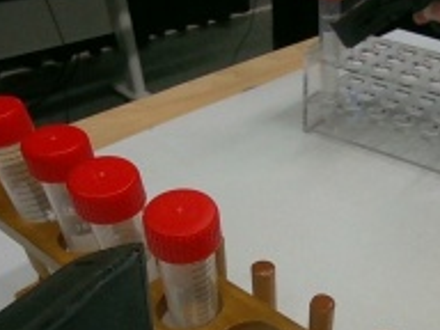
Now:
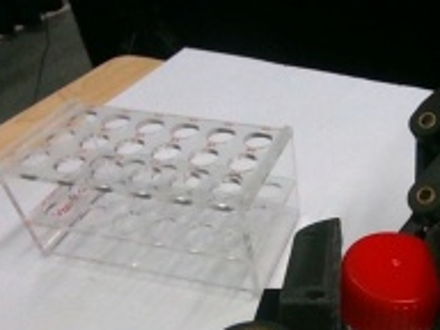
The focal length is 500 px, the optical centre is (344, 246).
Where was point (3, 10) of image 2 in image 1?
[205, 6]
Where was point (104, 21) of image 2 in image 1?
[295, 21]
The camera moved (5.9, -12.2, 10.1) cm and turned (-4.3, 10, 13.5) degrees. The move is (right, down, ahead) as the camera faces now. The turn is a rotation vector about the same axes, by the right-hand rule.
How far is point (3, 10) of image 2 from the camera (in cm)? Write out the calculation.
In image 1: (205, 6)
Lens distortion: small
Corrected for the turn = (205, 6) rotated by (4.3, -10, -13.5) degrees = (33, -8)
Parallax in x = 33 − 3 = 30 px
Pixels from centre = 33 − 344 = -311 px
Depth = (focal length × move right − pixels from centre × move ahead) / parallax = (500 × 5.9 − (-311) × 10.1) / 30 = (2950 − (-3141.1)) / 30 = 6091.1 / 30 = 203.0 cm
